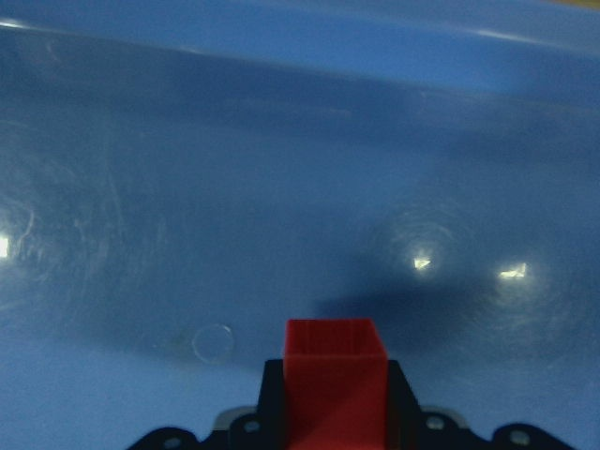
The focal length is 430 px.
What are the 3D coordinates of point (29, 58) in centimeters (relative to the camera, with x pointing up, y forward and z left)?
(5.9, 15.3, 9.7)

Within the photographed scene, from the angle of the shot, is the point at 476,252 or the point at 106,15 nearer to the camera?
the point at 106,15

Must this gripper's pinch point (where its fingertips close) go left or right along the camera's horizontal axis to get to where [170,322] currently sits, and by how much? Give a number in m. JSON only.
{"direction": "left", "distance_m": 0.064}

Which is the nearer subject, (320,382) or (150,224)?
(320,382)

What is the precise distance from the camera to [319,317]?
0.17 metres

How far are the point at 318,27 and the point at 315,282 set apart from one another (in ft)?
0.30

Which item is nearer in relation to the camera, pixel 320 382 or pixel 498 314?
pixel 320 382

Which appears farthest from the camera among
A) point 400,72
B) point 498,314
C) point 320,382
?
point 498,314

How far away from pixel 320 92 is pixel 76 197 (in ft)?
0.32

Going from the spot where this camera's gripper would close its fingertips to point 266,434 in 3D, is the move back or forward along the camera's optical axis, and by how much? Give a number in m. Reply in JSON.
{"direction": "back", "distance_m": 0.052}

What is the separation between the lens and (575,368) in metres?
0.18

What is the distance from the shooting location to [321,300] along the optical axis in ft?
0.57

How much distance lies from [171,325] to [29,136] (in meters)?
0.09

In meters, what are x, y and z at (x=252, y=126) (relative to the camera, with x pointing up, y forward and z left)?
(0.037, 0.161, 0.019)

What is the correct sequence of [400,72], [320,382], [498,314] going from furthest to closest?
[498,314], [400,72], [320,382]

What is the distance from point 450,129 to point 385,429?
0.360 feet

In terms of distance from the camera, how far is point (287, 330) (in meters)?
0.15

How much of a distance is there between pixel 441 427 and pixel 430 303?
0.07 meters

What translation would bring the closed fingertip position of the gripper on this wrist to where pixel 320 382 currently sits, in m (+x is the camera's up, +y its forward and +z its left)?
(0.009, -0.026, 0.007)

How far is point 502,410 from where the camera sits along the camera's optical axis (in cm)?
18.4

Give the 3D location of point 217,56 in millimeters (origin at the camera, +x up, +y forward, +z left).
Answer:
(61, 156, 31)

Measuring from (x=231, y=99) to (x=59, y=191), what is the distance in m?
0.07

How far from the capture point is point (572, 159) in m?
0.17

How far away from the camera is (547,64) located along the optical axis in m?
0.15

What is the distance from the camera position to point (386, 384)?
137 mm

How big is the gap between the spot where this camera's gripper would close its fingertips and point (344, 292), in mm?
34

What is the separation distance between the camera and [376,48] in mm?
147
